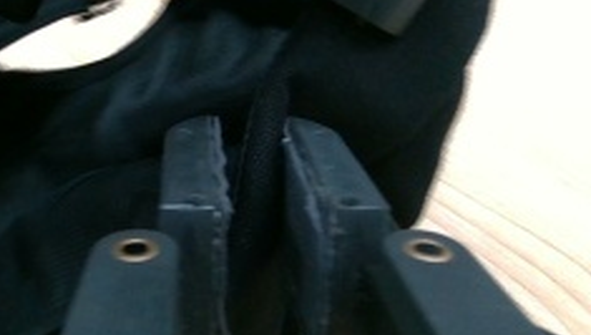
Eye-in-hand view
Estimate depth: point x=368, y=76. Use a full sentence.
Answer: The camera is separated from point x=368, y=76 by 11.0 centimetres.
Is point x=453, y=333 at less than 8 centimetres from the camera? Write 1 for yes and 0 for no.
Answer: 1
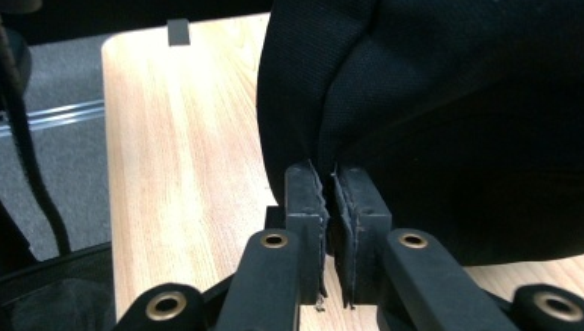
Estimate depth: point x=97, y=256. Use a full sentence.
Answer: The camera is separated from point x=97, y=256 by 33.5 centimetres.
Is point x=341, y=219 at less than 5 centimetres from the camera? Write 1 for yes and 0 for no.
Answer: 0
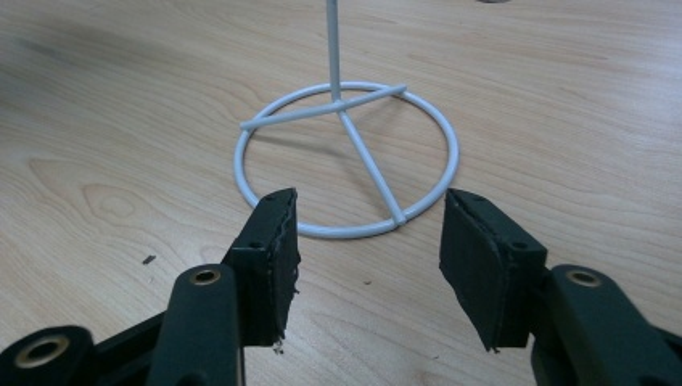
Estimate depth: point x=502, y=137. Use a full sentence.
Answer: The camera is separated from point x=502, y=137 by 21.6 centimetres.
Is point x=296, y=309 at less than 31 centimetres from the camera? Write 1 for yes and 0 for no.
Answer: 1
